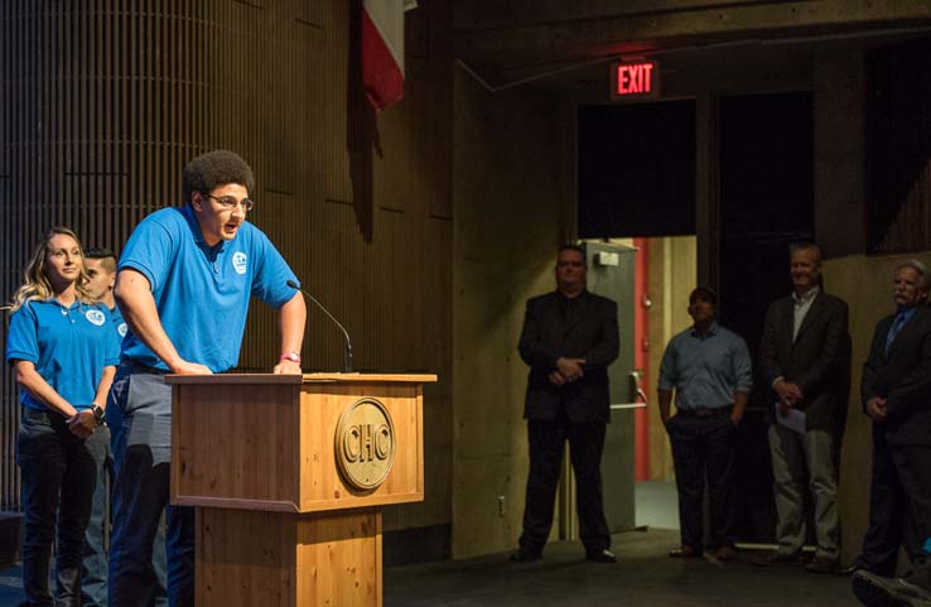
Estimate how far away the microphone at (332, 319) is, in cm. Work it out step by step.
Edge pixels: (294, 280), (352, 371)
Physical size parallel to the image plane ≈ 30.4 cm
Size in pixels = √((352 - 294)² + (371 - 280)²) = 108 px
Focal length ≈ 1380 px
Depth = focal length × physical size / size in pixels = 1380 × 30.4 / 108 = 388.4 cm
